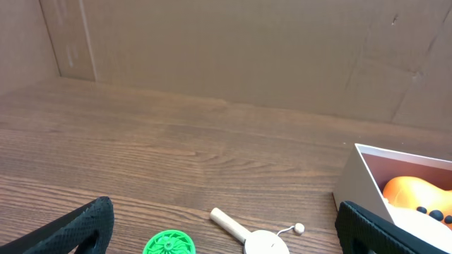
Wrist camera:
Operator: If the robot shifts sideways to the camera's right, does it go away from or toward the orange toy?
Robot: toward
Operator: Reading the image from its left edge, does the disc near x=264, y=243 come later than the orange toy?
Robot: no
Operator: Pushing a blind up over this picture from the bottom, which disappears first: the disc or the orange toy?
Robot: the disc
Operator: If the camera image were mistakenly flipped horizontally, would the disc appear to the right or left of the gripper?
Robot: left
